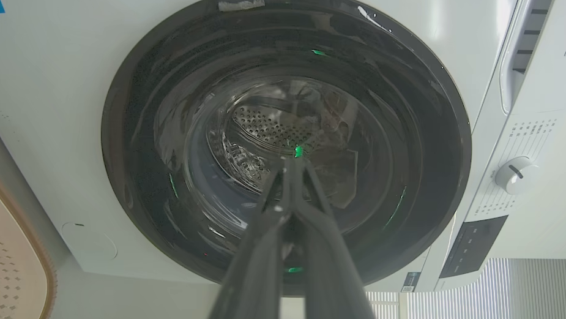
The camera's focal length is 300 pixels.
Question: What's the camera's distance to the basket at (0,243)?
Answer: roughly 15.8 inches

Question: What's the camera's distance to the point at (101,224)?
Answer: roughly 21.8 inches

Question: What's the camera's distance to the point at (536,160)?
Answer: roughly 17.2 inches

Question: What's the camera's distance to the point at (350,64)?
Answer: roughly 12.9 inches

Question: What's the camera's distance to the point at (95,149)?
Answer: roughly 18.4 inches

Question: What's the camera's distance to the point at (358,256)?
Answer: roughly 19.1 inches

